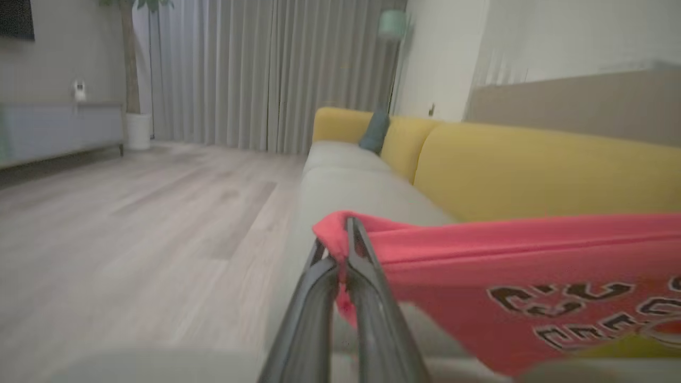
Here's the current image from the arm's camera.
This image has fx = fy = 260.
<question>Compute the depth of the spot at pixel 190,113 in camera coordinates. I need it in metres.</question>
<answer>3.206 metres</answer>
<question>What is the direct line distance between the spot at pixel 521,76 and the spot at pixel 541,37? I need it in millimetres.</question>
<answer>209 millimetres</answer>
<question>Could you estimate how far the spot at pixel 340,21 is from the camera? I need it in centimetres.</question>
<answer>307.7 centimetres</answer>
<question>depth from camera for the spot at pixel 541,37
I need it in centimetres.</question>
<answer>137.2 centimetres</answer>
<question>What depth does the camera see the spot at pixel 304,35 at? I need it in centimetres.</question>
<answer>308.5 centimetres</answer>
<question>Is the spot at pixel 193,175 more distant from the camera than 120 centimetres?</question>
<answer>yes</answer>
